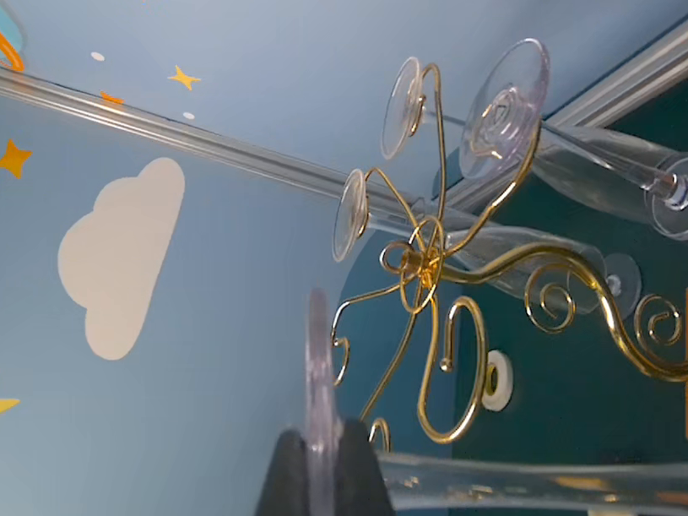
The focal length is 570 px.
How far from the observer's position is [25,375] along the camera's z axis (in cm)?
85.0

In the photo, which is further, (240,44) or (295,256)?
(295,256)

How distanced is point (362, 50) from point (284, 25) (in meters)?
0.102

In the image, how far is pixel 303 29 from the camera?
0.657 m

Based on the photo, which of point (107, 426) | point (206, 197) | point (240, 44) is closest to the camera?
point (240, 44)

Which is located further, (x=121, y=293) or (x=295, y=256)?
(x=295, y=256)

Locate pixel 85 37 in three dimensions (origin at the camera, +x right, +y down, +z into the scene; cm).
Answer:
(-36.8, -29.1, 74.3)

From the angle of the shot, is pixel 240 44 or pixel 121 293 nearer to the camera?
pixel 240 44

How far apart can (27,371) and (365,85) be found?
2.061 ft

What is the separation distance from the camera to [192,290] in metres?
0.943

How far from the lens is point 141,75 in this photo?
2.693 ft

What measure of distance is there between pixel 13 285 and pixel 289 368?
1.471 feet

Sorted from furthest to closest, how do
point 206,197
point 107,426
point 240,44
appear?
point 206,197
point 107,426
point 240,44

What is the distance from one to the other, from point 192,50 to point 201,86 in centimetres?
9.1

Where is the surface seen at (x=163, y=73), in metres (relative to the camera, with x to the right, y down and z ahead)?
(-0.272, -0.259, 0.804)

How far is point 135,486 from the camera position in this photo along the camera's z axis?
0.874m

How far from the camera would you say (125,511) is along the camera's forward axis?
867 millimetres

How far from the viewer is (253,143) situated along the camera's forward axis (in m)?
0.977

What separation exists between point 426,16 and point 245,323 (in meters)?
0.558

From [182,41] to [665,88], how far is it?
0.574 metres

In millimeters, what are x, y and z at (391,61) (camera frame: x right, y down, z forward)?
(60, -235, 697)

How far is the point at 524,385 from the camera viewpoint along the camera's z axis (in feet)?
2.604

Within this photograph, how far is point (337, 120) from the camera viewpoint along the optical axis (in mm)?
854
